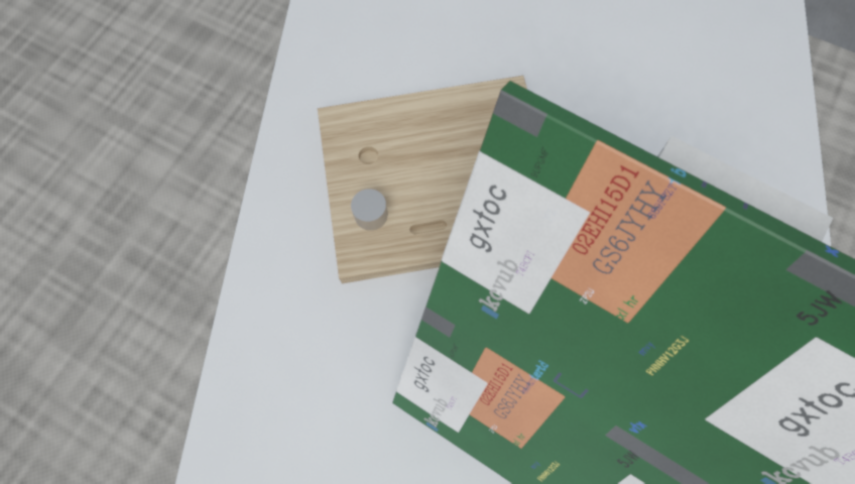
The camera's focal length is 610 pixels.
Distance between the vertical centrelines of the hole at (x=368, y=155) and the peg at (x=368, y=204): 1.3 inches
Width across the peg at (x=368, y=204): 0.7 inches
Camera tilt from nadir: 20°
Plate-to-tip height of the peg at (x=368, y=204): 0.5 inches
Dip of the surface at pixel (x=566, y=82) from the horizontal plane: 0°
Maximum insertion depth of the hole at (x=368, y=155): 0.2 inches
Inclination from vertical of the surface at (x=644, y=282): 23°
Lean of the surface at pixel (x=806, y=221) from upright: 90°
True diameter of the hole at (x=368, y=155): 0.4 inches
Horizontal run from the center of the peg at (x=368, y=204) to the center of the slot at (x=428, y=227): 1.2 inches
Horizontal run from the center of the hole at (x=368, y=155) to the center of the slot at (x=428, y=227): 2.0 inches
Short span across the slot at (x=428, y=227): 0.2 inches
